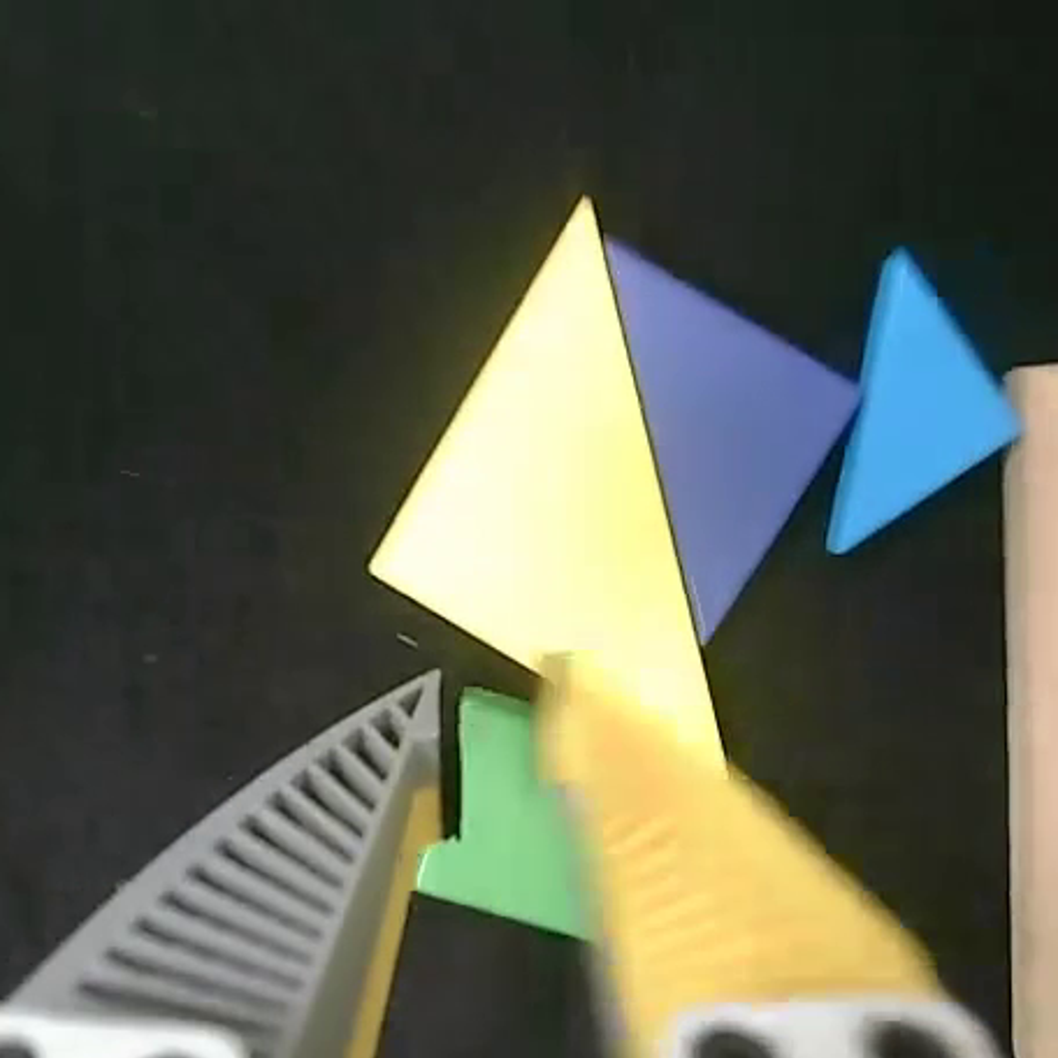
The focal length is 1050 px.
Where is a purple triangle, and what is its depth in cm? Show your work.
Pixel: (727, 428)
Endpoints: (653, 442), (856, 393)
Apparent span = sqrt((856 - 653)^2 + (442 - 393)^2) = 209 px
Actual span ≈ 3.2 cm
Depth = focal length * actual span / apparent span = 1050 * 3.2 / 209 = 16.1 cm
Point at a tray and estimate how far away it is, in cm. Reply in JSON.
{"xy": [1052, 743], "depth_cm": 16.9}
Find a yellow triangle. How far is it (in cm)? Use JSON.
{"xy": [541, 513], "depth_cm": 17.3}
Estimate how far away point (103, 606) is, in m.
0.18
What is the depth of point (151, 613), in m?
0.18
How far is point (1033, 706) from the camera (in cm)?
16.8
